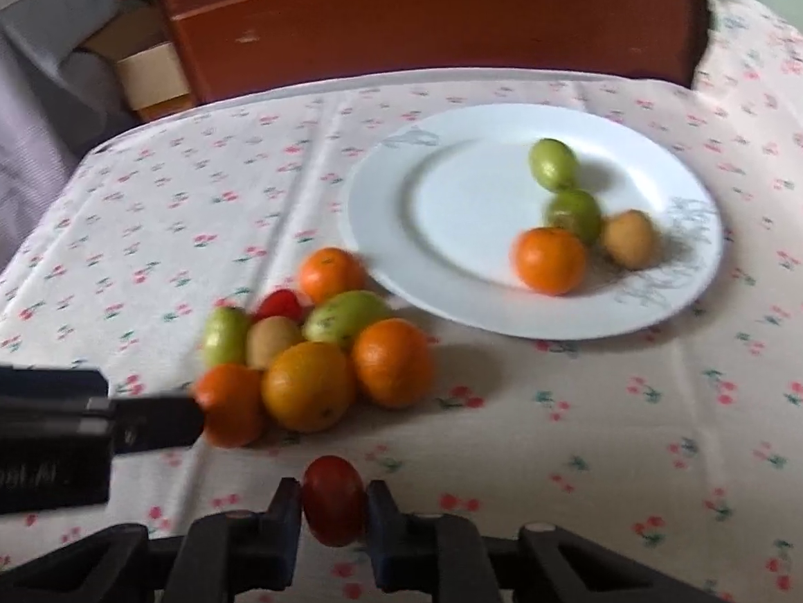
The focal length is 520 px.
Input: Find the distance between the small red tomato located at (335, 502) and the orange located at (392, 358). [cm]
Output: 6.6 centimeters
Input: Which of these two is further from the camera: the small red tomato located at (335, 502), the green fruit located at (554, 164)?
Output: the green fruit
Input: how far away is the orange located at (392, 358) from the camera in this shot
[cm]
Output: 18.2 centimeters
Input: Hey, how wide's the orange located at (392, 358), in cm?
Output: 2.8 centimeters
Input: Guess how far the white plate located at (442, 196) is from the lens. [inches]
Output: 10.6 inches
